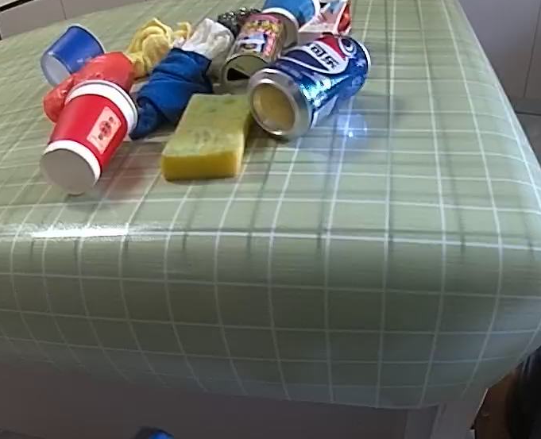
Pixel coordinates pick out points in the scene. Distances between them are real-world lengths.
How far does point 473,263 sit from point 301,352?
137mm

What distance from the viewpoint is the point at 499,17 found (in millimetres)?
1654

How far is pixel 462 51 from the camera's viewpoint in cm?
50.3

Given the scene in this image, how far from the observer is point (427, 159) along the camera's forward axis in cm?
35.2

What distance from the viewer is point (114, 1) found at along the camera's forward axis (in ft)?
6.128

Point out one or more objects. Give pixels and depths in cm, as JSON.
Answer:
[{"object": "green checked table", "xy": [311, 245], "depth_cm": 30.9}]

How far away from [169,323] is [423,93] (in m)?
0.300

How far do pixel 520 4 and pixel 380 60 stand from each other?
1541 mm

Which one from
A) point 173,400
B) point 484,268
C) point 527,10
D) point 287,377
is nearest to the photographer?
point 484,268

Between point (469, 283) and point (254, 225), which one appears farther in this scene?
point (254, 225)

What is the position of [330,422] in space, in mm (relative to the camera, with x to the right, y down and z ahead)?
(98, 360, 805)

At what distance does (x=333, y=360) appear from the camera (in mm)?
340

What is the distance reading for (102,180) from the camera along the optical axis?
0.390 metres

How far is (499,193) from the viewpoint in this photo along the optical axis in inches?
12.47

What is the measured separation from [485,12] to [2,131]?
1.753 metres

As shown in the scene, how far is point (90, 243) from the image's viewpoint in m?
0.339

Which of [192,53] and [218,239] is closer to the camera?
[218,239]

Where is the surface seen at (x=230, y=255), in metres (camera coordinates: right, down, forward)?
(-0.026, 0.023, 0.318)
